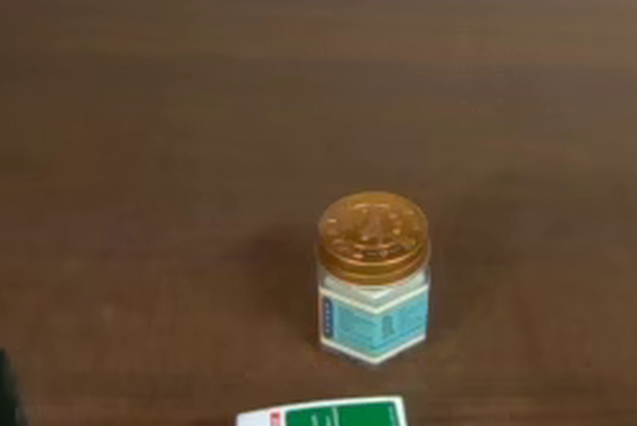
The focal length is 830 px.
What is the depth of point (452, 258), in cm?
35.3
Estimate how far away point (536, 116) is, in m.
0.45
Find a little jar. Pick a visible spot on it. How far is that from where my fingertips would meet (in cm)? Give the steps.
Where the fingertips would meet: at (422, 387), depth ≈ 9.5 cm
Little jar: at (373, 223), depth ≈ 29.1 cm
Ahead = object depth - fingertip depth = 29.1 - 9.5 = 19.6 cm
Right of the fingertips ≈ -1.9 cm
Down from the fingertips ≈ 1.1 cm
Total distance = sqrt(ahead^2 + right^2 + down^2) = sqrt(19.6^2 + (-1.9)^2 + 1.1^2) = 19.7 cm
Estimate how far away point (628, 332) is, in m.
0.32
